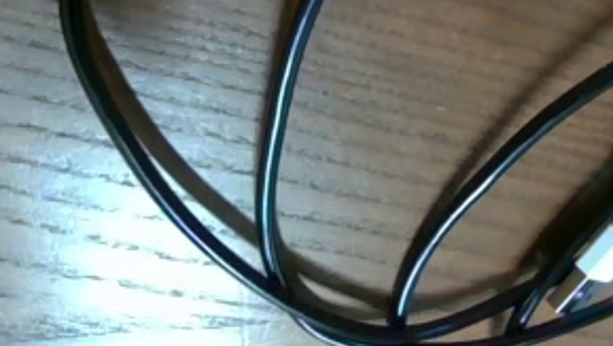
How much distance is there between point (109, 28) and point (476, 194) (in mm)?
89

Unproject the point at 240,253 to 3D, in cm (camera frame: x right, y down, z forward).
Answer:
(-1.5, 1.9, 16.2)

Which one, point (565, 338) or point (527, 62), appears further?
point (565, 338)

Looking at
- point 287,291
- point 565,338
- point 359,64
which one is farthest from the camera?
point 565,338

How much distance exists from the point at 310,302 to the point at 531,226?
59 millimetres

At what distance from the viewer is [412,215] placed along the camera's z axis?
166mm

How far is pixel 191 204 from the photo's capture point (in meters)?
0.15

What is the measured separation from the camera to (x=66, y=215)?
5.92 inches

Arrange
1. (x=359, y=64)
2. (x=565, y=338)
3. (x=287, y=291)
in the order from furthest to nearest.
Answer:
(x=565, y=338)
(x=287, y=291)
(x=359, y=64)

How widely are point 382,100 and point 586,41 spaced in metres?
0.05

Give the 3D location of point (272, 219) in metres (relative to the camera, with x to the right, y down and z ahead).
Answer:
(-0.007, 0.011, 0.156)

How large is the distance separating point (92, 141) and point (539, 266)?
11.6cm

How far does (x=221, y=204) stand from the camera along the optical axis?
15.5 cm

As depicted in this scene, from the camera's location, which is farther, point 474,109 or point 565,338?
point 565,338

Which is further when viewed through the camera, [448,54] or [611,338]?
[611,338]

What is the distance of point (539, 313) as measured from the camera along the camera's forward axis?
0.19 meters

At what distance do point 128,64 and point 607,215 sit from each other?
0.12m

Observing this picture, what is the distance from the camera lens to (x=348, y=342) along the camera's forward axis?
17.4cm

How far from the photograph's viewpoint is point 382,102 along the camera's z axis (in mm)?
150

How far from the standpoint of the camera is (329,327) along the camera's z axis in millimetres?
172

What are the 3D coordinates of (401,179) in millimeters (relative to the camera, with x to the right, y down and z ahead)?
(22, 2, 160)

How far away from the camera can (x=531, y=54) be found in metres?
0.15
